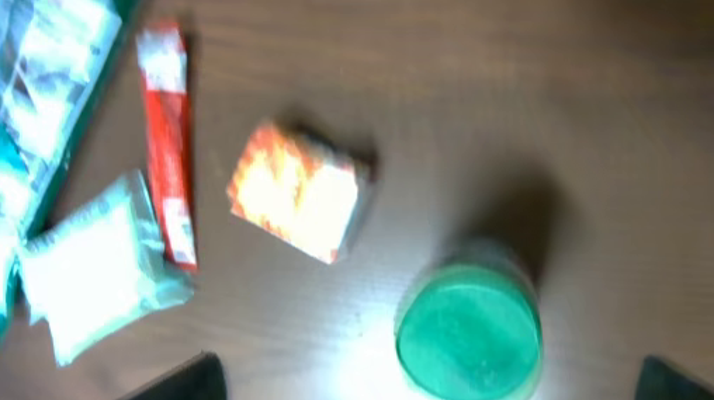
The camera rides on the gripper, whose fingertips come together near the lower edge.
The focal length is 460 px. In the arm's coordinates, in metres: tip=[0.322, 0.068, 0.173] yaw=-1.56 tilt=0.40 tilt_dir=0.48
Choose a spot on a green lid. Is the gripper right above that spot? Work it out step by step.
Green lid: at (468, 350)
Going straight down, the gripper lands at: (469, 298)
Gap right in the picture ≈ 0.001 m
Gap up in the picture ≈ -0.021 m
Picture right, in the arm's axes = (cos(yaw), sin(yaw)) = (cos(-1.56), sin(-1.56)) = (0.011, -1.000)
Picture up, in the arm's axes = (-sin(yaw), cos(yaw)) = (1.000, 0.011)
Move = gap right × picture right + gap up × picture up = 0.001 × (0.011, -1.000) + (-0.021) × (1.000, 0.011) = (-0.021, -0.001) m
Goal = tip + move = (0.322, 0.068) + (-0.021, -0.001) = (0.301, 0.067) m
Distance to move = √((-0.021)² + (-0.001)²) = 0.021 m
Lined up (within 0.02 m)? 0.021 ≥ 0.02, so no
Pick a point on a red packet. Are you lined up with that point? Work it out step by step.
Red packet: at (159, 48)
Going straight down, the gripper lands at: (469, 298)
Gap right in the picture ≈ -0.212 m
Gap up in the picture ≈ 0.135 m
Picture right, in the arm's axes = (cos(yaw), sin(yaw)) = (cos(-1.56), sin(-1.56)) = (0.011, -1.000)
Picture up, in the arm's axes = (-sin(yaw), cos(yaw)) = (1.000, 0.011)
Move = gap right × picture right + gap up × picture up = -0.212 × (0.011, -1.000) + 0.135 × (1.000, 0.011) = (0.133, 0.213) m
Goal = tip + move = (0.322, 0.068) + (0.133, 0.213) = (0.455, 0.281) m
Distance to move = √(0.133² + 0.213²) = 0.251 m
Lined up (within 0.02 m)? 0.251 ≥ 0.02, so no
